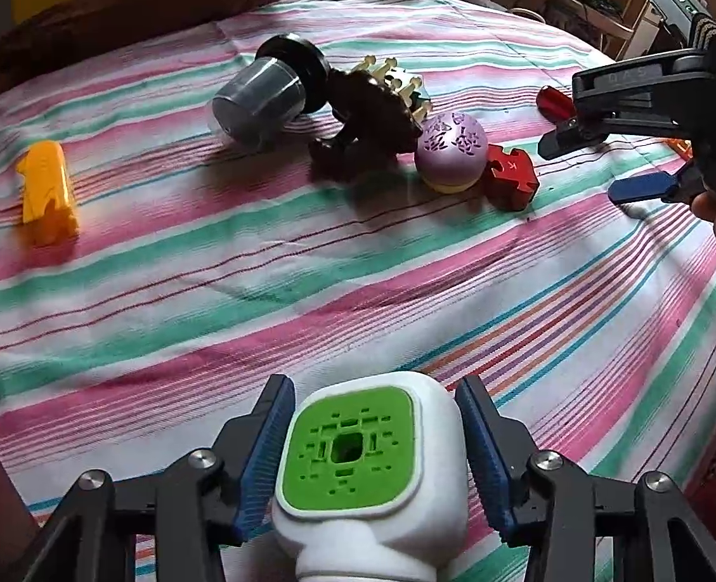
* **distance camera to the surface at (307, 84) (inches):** 8
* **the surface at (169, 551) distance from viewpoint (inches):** 2
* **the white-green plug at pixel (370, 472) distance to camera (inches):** 3
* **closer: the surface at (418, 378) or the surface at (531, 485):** surface at (531, 485)
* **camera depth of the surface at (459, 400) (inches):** 4
